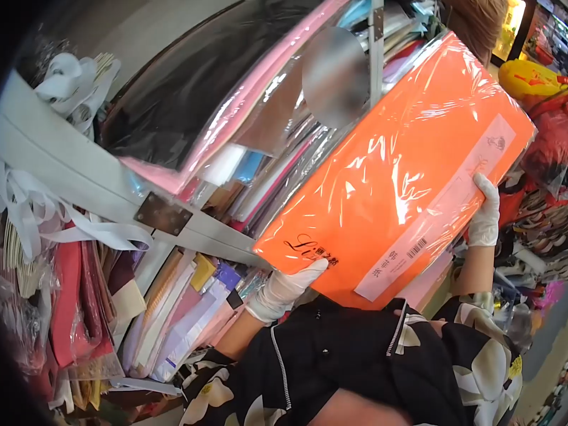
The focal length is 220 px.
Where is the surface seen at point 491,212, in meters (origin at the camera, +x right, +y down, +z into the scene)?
(0.378, -0.001, 0.262)

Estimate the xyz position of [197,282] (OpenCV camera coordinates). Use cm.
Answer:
(-19.8, 15.2, 44.3)

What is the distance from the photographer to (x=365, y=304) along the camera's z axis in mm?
362

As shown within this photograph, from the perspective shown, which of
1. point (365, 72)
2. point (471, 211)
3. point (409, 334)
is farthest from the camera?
point (365, 72)

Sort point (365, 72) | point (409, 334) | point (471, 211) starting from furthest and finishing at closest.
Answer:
point (365, 72) > point (471, 211) > point (409, 334)

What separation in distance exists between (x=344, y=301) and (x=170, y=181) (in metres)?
0.330

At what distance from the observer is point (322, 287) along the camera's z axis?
13.50 inches

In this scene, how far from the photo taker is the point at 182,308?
0.437m

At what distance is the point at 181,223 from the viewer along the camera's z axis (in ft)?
1.072

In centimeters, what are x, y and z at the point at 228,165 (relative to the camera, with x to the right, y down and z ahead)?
(-5.6, -4.8, 21.2)

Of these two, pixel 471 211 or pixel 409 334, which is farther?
pixel 471 211

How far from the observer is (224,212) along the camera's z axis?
1.649ft

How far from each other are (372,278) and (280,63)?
367 mm

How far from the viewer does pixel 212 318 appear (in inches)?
18.99

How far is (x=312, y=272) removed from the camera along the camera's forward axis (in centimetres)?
31.9

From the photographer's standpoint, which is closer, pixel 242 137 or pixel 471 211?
pixel 242 137

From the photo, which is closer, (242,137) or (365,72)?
(242,137)

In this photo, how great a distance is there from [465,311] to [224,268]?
1.663 feet

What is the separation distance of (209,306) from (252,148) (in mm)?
432

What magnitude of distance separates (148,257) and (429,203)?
0.501 metres

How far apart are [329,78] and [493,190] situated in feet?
1.520

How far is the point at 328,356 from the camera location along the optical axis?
207 mm

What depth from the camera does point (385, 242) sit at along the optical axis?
33.5 cm
